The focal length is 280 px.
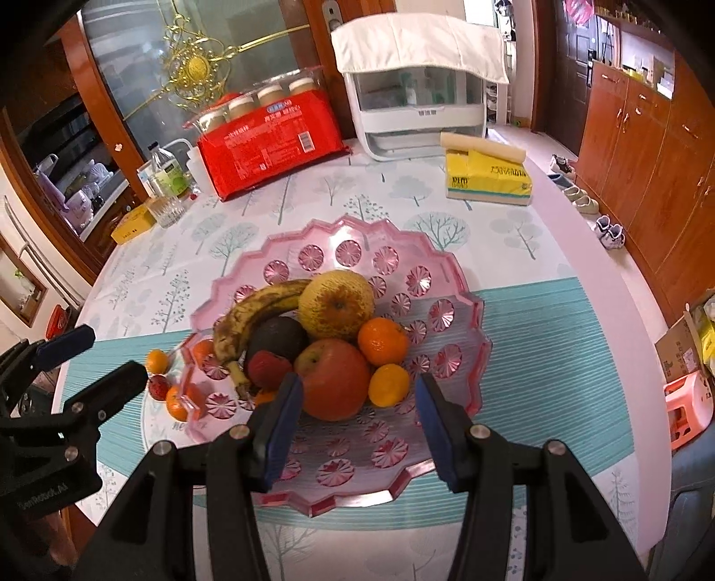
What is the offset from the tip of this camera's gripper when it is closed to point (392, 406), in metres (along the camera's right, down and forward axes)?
(0.028, 0.048, 0.092)

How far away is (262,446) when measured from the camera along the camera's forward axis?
0.070 meters

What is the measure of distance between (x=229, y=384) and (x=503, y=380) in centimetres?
26.7

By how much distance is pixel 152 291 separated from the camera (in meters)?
0.410

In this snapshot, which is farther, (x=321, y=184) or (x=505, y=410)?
(x=321, y=184)

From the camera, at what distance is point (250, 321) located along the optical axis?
250 millimetres

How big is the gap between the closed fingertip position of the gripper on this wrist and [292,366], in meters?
0.101

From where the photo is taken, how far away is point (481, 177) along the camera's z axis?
0.339 metres

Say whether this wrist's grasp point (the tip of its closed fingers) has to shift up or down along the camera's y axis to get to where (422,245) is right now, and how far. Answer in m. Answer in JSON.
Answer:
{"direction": "up", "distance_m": 0.096}

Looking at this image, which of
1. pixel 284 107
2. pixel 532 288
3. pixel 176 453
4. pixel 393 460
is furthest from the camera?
pixel 284 107

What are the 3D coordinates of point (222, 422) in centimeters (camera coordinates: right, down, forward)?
(-12.0, 10.1, 20.5)

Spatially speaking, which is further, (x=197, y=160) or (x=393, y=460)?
(x=197, y=160)

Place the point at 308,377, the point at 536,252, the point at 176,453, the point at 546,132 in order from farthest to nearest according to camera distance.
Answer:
the point at 546,132 → the point at 536,252 → the point at 308,377 → the point at 176,453

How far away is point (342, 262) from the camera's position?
0.980 feet

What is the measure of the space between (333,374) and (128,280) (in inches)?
22.89

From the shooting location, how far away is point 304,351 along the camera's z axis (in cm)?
22.8

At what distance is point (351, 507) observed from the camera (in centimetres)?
19.0

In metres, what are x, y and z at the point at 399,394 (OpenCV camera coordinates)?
(0.032, 0.068, 0.206)

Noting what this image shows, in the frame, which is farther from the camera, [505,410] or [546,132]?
[546,132]

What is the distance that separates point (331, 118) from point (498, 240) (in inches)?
16.56

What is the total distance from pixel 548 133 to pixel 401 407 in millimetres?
3464

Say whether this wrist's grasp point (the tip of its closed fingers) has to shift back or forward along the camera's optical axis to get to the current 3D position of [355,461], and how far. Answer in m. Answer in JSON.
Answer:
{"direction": "forward", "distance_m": 0.052}

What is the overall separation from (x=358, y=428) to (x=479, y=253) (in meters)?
0.253

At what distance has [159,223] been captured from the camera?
21.15 inches

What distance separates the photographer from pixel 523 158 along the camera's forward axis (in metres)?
0.314

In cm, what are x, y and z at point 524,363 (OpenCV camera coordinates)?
(16.6, 5.6, 23.3)

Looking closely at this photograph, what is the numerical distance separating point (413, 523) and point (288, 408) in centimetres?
18.2
